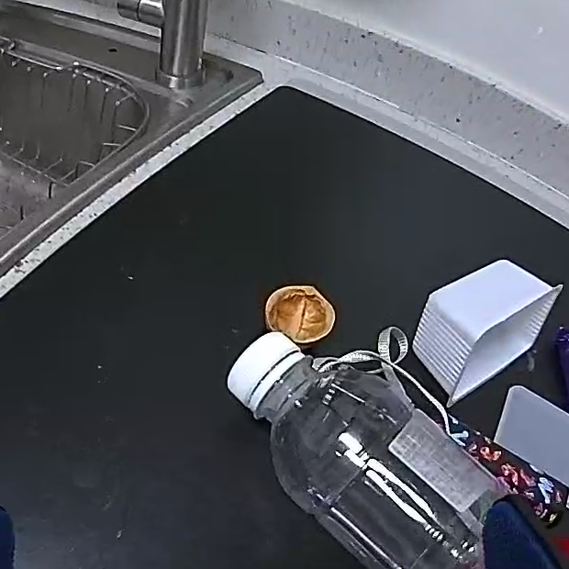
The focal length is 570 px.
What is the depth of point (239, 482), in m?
0.23
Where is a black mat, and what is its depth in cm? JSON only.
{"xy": [133, 486], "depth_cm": 22.4}
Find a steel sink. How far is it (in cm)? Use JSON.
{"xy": [216, 82], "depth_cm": 42.9}
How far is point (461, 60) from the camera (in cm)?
39.7
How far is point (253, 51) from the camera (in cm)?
47.6
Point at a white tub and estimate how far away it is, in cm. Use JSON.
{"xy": [482, 324], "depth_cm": 24.1}
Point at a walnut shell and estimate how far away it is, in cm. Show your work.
Pixel: (303, 314)
Edges: (267, 297), (332, 329)
Apparent size = √((332 − 267)² + (329 − 297)²) = 72 px
True size ≈ 3.5 cm
Distance from the camera = focal length × true size / apparent size = 570 × 3.5 / 72 = 27.7 cm
